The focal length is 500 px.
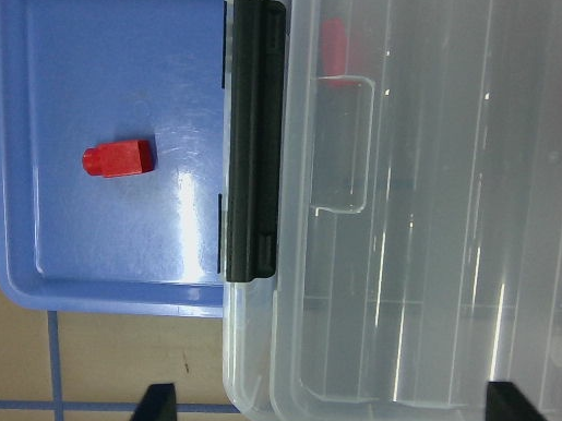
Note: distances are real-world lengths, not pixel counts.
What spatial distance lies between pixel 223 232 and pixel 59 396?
33.9 centimetres

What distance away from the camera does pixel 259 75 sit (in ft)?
1.02

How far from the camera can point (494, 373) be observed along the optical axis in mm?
333

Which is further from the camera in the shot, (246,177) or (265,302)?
(265,302)

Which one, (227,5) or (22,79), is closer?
(227,5)

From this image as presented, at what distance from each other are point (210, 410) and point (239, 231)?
296 mm

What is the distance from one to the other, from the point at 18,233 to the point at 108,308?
0.11 m

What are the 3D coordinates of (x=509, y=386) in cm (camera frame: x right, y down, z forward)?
(6.3, 4.9, 13.8)

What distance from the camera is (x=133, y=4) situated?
1.533 feet

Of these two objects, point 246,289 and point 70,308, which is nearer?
point 246,289

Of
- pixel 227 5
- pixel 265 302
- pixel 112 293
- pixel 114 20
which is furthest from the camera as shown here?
pixel 112 293

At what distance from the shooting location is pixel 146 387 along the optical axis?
1.759ft

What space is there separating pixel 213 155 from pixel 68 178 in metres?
0.14

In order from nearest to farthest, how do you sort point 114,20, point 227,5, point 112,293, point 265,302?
point 227,5 → point 265,302 → point 114,20 → point 112,293

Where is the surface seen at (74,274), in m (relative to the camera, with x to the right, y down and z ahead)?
(-0.208, 0.064, 0.517)

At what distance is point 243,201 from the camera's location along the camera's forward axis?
0.32m

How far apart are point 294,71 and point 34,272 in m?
0.36

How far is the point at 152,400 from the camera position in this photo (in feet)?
0.44

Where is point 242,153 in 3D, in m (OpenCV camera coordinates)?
(-0.024, -0.036, 0.318)

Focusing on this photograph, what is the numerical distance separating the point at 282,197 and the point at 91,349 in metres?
0.33

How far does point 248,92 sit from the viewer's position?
31.2 cm

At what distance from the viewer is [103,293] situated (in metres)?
0.50

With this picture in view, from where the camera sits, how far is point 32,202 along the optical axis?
0.50m
